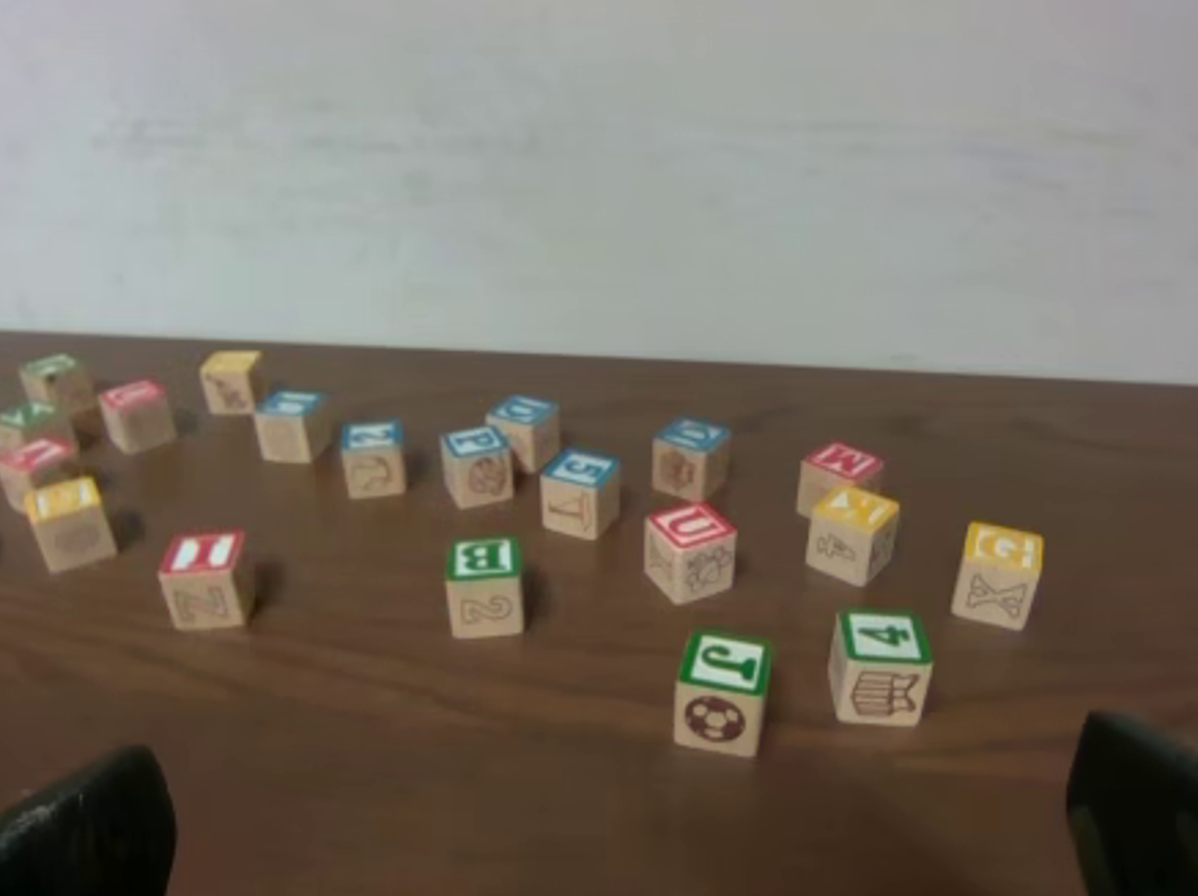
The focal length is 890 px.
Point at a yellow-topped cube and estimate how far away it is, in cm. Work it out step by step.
Location: (1004, 552)
Opposite edges: (988, 623), (1009, 530)
Size in pixels = √((1009 − 988)² + (623 − 530)²) = 95 px
True size ≈ 4.1 cm
Distance from the camera = focal length × true size ÷ size in pixels = 890 × 4.1 ÷ 95 = 38.4 cm
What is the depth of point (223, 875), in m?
0.28
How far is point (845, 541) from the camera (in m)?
0.40
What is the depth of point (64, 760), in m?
0.32
